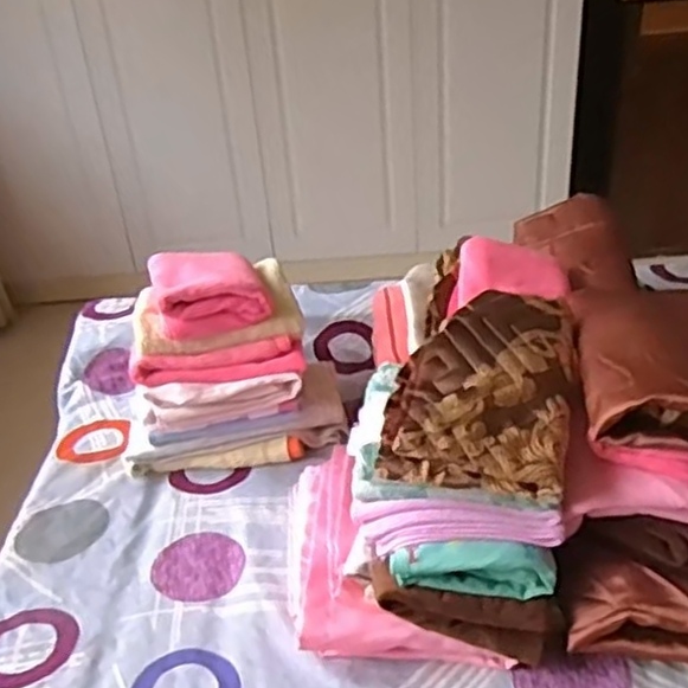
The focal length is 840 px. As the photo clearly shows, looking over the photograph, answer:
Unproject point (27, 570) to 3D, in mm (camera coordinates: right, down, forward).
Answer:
(-317, 226, 824)

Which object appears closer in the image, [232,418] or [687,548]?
[687,548]

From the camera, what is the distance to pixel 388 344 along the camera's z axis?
930 millimetres

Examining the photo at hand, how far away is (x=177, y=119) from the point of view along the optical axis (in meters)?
1.846

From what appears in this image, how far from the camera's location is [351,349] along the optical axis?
1.093 meters

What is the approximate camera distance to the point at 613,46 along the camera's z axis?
5.789ft

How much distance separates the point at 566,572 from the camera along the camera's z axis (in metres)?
0.712

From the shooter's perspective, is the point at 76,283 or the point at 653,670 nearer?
the point at 653,670

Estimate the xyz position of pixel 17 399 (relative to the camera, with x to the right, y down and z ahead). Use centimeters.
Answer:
(-78.6, 13.4, 199.3)

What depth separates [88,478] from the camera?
36.84 inches

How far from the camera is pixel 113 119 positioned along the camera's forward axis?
1.835 metres

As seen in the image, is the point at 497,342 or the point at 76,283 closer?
the point at 497,342

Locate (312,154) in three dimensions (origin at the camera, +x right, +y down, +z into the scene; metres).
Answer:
(-0.071, -0.418, 1.876)

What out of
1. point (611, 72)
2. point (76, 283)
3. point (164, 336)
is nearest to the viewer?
point (164, 336)

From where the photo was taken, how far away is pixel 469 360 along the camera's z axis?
0.715 m

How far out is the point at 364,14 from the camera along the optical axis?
1.731 meters

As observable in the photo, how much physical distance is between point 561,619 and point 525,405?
18.7 cm

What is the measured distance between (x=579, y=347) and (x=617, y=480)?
0.443 ft

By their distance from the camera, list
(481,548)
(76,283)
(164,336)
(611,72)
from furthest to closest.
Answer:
(76,283)
(611,72)
(164,336)
(481,548)

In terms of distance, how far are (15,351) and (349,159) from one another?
908 millimetres

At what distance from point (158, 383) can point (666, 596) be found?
51.9 cm

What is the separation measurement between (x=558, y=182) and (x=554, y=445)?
4.279ft

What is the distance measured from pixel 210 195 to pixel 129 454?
1.099 meters
